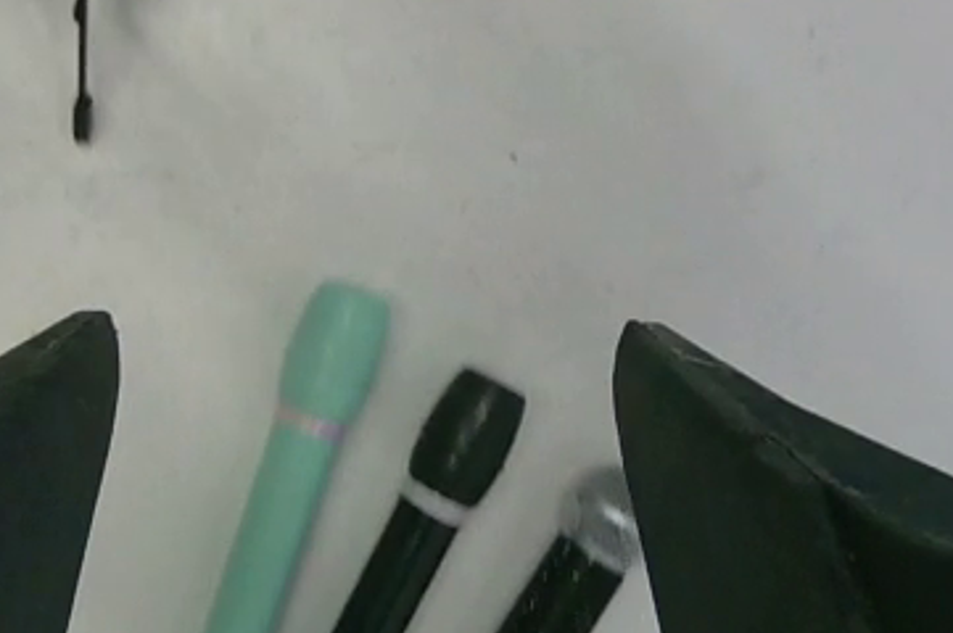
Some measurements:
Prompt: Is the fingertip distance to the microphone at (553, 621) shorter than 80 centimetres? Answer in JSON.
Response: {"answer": true}

